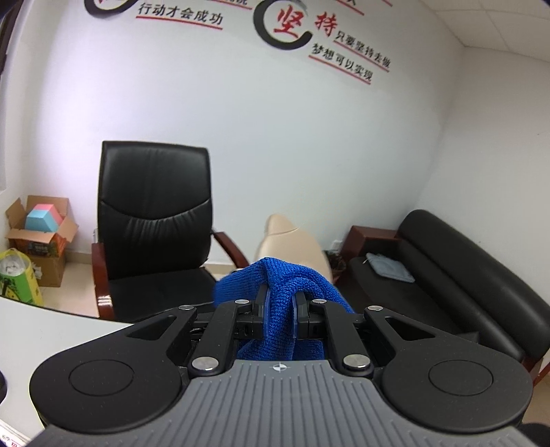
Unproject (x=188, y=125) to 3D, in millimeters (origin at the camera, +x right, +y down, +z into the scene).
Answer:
(-519, -565, 1283)

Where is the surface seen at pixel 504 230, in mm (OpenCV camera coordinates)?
(1689, 19, 1435)

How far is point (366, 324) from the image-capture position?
0.290 ft

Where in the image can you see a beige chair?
(292,240)

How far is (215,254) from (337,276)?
0.935 m

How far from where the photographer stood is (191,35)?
1035 millimetres

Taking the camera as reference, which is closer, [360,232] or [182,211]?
[182,211]

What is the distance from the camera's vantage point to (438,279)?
5.343 ft

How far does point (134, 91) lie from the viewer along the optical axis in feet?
3.524

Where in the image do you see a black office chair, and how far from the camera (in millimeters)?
[154, 234], 933 millimeters

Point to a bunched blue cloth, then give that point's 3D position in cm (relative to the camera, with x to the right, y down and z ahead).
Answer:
(285, 285), at (0.1, 2.8, 12.3)

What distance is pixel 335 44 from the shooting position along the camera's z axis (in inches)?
51.80

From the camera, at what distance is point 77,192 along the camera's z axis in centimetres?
118.6

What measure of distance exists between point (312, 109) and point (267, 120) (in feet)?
0.966

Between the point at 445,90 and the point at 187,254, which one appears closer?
the point at 187,254

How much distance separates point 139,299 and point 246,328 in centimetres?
95.2

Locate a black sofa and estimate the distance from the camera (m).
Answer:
[463, 275], 1.517 m

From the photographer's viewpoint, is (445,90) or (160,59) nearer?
(160,59)

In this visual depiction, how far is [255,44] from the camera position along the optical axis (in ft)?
3.870

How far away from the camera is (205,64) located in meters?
1.146

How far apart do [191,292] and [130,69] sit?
1180mm
